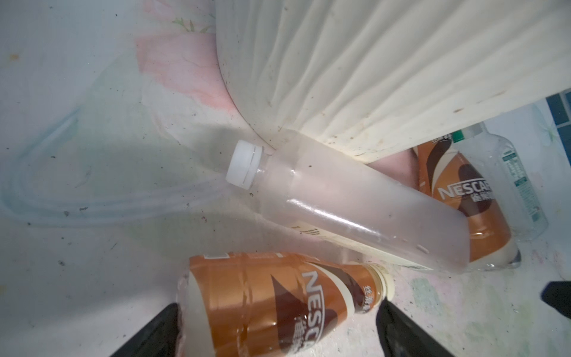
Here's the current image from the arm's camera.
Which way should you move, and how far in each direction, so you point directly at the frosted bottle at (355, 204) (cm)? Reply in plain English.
Shift 5.5 cm right and 2.1 cm up.
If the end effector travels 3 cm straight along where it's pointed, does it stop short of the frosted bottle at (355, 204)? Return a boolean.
True
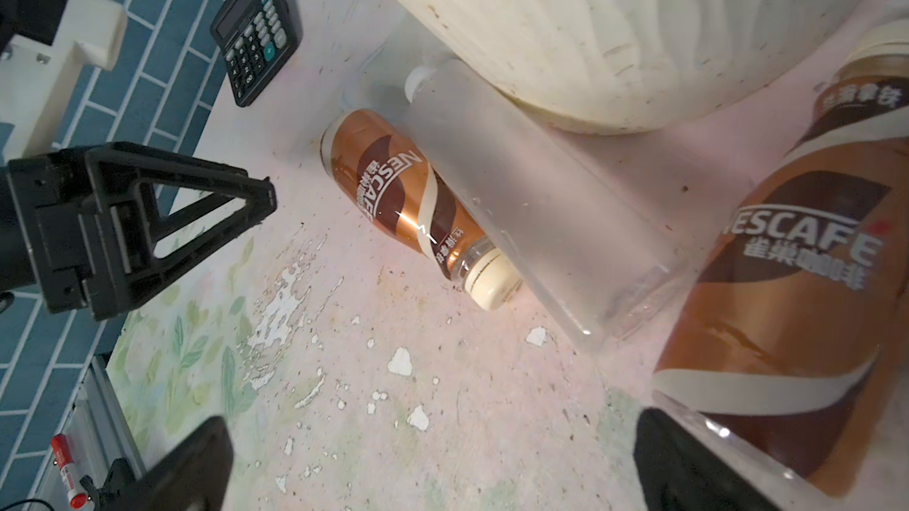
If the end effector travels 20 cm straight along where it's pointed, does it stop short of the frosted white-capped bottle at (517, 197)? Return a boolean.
False
